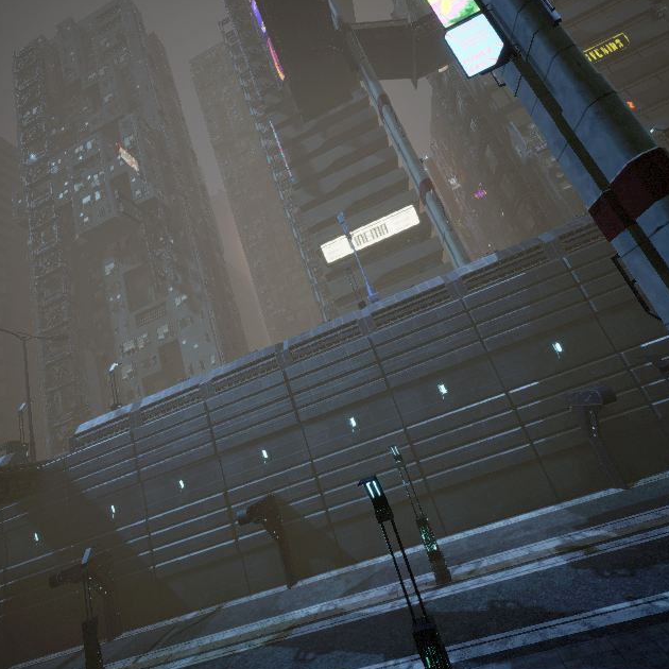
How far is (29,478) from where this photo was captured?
960 inches

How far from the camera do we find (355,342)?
21.5 metres

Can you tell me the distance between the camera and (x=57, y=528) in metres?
24.0

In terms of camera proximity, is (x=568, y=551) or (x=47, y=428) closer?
(x=568, y=551)

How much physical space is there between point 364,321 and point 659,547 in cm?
1605

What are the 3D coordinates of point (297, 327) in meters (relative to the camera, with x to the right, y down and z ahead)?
(-6.95, -1.30, 64.69)

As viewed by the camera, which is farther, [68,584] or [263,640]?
[68,584]

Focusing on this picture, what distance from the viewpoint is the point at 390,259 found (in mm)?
34429

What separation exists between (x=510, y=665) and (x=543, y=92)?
15619mm

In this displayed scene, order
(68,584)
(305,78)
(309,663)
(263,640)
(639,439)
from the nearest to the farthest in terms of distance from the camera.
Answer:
1. (309,663)
2. (263,640)
3. (639,439)
4. (68,584)
5. (305,78)

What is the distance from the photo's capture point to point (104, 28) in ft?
193

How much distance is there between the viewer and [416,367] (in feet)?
66.5

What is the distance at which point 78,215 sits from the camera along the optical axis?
45.8 metres

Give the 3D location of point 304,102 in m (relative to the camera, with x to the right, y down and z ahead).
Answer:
(-3.31, -25.47, 37.40)

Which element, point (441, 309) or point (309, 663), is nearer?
point (309, 663)

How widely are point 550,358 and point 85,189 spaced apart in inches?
2273

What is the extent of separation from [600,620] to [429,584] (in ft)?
21.0

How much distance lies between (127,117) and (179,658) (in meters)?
59.5

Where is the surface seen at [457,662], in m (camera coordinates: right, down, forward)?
(3.40, 9.08, 9.38)

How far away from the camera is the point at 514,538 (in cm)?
1526

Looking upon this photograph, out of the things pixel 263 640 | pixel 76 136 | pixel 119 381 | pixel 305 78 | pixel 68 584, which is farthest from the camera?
pixel 76 136

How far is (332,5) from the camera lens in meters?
31.6

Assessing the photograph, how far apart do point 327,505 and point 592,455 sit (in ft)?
47.2
